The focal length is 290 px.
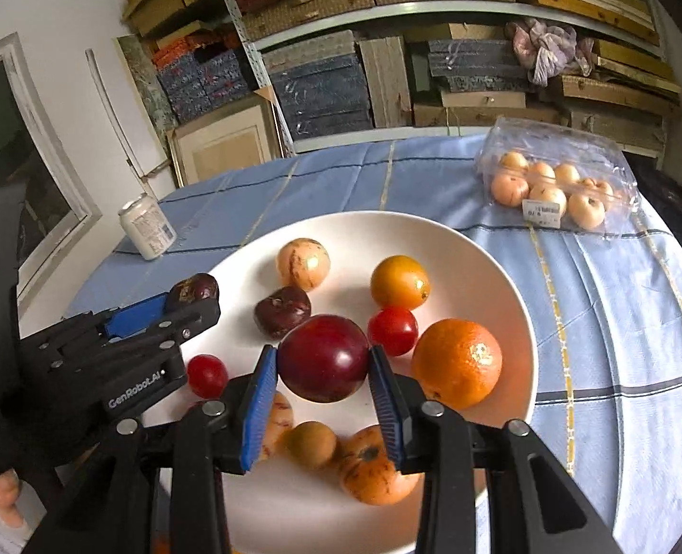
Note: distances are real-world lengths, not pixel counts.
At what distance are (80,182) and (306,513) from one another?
148.9 centimetres

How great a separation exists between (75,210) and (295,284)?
1427mm

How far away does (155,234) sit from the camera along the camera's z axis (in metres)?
0.357

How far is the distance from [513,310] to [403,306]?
69mm

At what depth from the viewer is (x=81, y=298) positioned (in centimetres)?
35.0

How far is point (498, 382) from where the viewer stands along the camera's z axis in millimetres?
132

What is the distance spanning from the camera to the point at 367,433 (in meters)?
0.123

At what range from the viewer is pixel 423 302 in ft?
0.663

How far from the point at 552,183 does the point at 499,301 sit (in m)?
0.179

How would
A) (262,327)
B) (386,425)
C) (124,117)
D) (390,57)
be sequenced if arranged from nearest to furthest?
1. (386,425)
2. (262,327)
3. (390,57)
4. (124,117)

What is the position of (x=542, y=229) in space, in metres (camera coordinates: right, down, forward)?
(0.197, -0.047, 0.234)

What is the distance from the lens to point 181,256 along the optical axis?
356 mm

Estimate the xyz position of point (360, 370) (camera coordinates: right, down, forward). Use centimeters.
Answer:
(0.8, 3.8, 11.5)

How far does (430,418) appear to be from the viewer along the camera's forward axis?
2.82 inches

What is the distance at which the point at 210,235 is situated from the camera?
0.372 m

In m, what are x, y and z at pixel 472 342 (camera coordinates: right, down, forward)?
(0.061, 0.030, 0.123)

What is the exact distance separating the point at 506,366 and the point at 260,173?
1.581ft

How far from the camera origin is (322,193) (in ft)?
1.221

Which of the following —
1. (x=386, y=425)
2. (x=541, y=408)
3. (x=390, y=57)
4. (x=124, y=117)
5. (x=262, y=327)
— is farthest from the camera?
(x=124, y=117)

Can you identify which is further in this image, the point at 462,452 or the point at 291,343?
the point at 291,343

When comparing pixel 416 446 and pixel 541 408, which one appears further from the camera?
pixel 541 408

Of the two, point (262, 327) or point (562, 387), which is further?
point (262, 327)

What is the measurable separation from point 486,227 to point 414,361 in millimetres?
174
